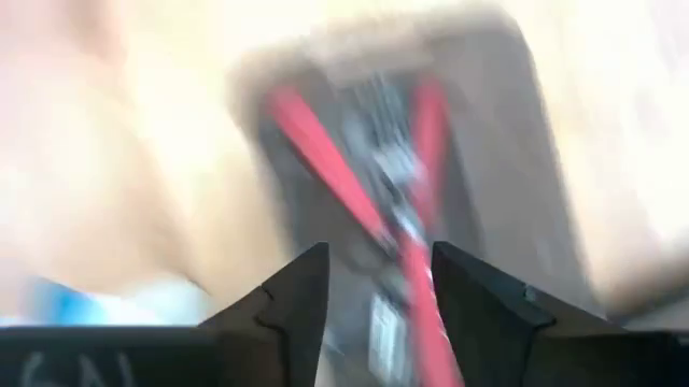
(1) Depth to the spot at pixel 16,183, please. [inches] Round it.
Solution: Approximately 8 in
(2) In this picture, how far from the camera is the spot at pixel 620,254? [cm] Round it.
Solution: Approximately 26 cm
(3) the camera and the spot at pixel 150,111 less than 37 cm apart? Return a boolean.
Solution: True
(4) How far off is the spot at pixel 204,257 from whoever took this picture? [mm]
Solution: Approximately 220 mm
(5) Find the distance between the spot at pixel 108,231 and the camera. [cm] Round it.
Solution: Approximately 21 cm
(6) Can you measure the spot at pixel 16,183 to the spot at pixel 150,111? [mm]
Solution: Approximately 88 mm
